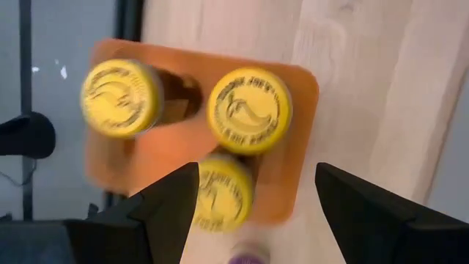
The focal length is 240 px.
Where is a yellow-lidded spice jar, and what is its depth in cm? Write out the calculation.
Position in the image: (225, 196)
Endpoints: (221, 231), (228, 155)
Size in pixels = √((228 − 221)² + (231 − 155)²) = 76 px
Physical size ≈ 4.6 cm
Depth = focal length × physical size / size in pixels = 240 × 4.6 / 76 = 14.5 cm
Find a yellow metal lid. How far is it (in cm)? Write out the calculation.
Position in the image: (250, 102)
Endpoints: (249, 68), (249, 153)
Size in pixels = 153 − 68 = 85 px
Physical size ≈ 4.6 cm
Depth = focal length × physical size / size in pixels = 240 × 4.6 / 85 = 13.0 cm
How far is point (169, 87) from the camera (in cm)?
17.7
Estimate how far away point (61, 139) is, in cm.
127.3
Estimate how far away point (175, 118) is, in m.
0.20
